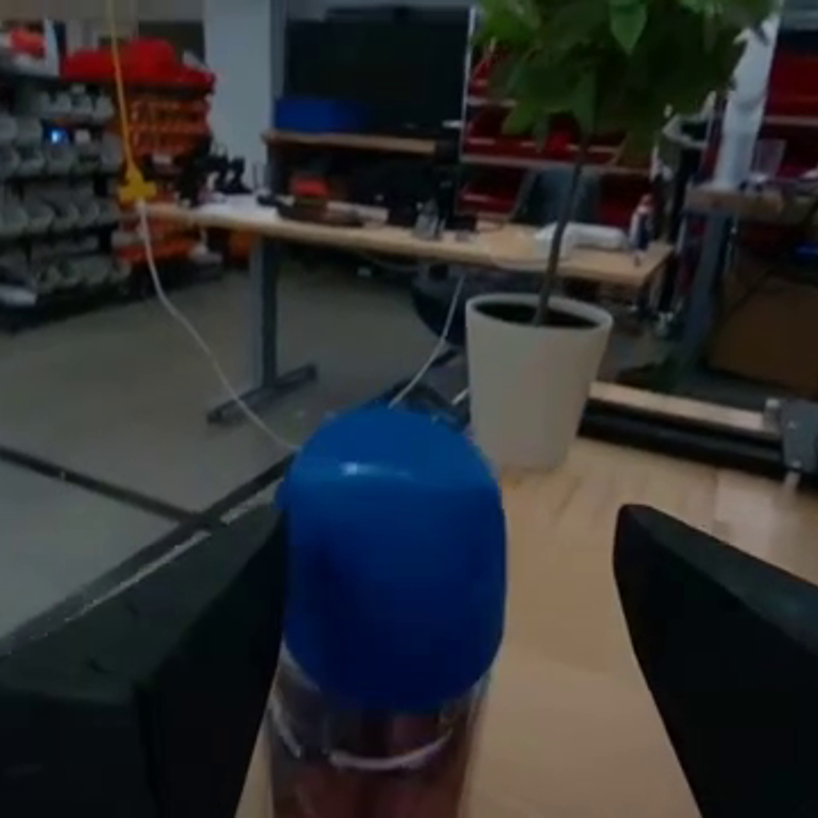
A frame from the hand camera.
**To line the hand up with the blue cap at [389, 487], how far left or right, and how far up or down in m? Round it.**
left 0.01; up 0.01

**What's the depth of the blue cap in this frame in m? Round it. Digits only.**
0.11

